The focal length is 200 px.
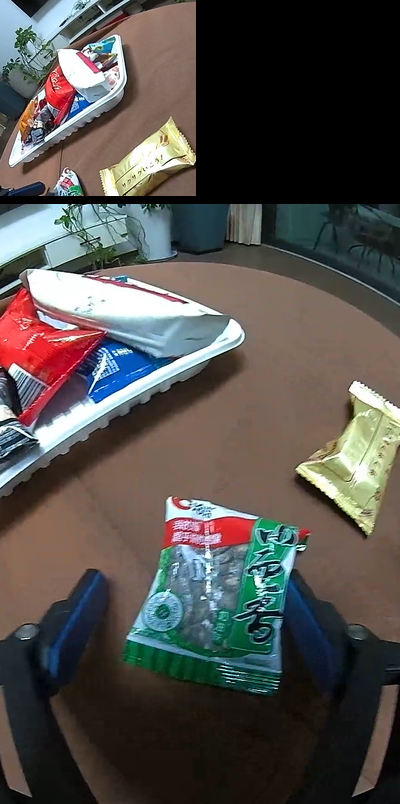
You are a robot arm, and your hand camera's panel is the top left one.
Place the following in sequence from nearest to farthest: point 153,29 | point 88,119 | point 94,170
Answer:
point 94,170 → point 88,119 → point 153,29

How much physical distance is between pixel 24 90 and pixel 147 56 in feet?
7.782

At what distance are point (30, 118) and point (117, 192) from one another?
0.817 ft

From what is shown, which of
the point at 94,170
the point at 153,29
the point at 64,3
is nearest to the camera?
the point at 94,170

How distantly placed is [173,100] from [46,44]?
215.0 cm

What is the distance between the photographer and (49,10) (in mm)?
2113

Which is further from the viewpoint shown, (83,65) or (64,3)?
(64,3)

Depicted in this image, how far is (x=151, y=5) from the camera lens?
6.416 ft

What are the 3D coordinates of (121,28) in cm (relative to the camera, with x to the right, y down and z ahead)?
(5.3, -17.8, 47.9)

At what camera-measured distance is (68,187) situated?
212mm

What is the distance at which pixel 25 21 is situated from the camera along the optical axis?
2.169 meters

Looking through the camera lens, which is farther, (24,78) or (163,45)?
(24,78)

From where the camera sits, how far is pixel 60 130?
0.283m

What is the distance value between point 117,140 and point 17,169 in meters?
0.282

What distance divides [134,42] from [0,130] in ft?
10.388

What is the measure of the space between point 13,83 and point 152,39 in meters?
2.352

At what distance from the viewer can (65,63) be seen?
0.343 metres

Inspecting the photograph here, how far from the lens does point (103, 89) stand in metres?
0.254

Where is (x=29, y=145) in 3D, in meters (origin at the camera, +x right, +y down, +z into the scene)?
(-0.126, 0.080, 0.335)

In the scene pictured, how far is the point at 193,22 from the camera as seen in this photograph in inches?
11.13

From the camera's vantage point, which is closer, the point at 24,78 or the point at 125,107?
the point at 125,107

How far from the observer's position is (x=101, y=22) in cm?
207.5

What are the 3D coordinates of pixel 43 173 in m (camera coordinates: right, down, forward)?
(-0.094, 0.119, 0.299)
